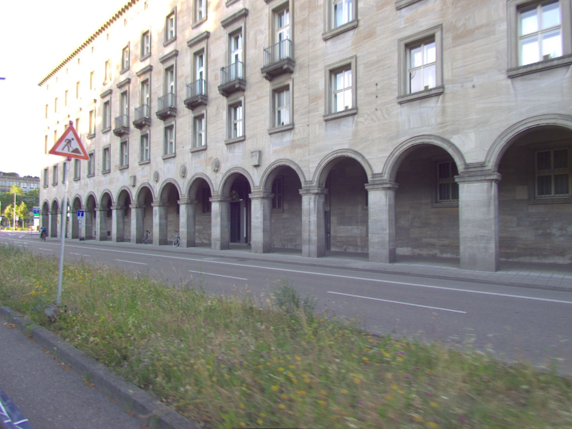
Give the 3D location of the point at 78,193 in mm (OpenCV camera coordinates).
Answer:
(-22247, -2226, 37409)

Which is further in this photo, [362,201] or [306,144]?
[362,201]

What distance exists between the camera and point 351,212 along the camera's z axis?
19.9 metres

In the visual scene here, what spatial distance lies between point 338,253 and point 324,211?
128 inches

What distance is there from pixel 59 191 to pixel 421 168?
1602 inches

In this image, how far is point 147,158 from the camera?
29.0 m

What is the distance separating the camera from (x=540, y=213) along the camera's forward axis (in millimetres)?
14458

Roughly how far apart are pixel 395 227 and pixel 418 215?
9.73 feet

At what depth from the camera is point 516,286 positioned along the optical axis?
1036 cm

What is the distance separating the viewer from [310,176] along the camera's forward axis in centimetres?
1746

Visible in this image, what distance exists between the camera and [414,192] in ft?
58.0

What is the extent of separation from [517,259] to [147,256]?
701 inches

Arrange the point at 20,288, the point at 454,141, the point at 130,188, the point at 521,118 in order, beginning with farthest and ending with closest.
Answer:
the point at 130,188, the point at 454,141, the point at 521,118, the point at 20,288

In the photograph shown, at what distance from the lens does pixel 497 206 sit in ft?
41.2

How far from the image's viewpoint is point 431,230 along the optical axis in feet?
56.3

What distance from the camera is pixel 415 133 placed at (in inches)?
558

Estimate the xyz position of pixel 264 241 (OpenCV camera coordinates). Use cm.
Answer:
(-123, 144, 1958)

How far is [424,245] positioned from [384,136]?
5676 millimetres

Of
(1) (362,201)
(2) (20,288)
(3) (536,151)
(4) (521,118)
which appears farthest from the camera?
(1) (362,201)

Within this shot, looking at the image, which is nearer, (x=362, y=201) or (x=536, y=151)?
(x=536, y=151)

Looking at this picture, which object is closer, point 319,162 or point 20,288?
point 20,288

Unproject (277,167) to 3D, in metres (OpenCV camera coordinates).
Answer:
(-0.44, -2.44, 18.99)

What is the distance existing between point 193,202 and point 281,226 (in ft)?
21.3
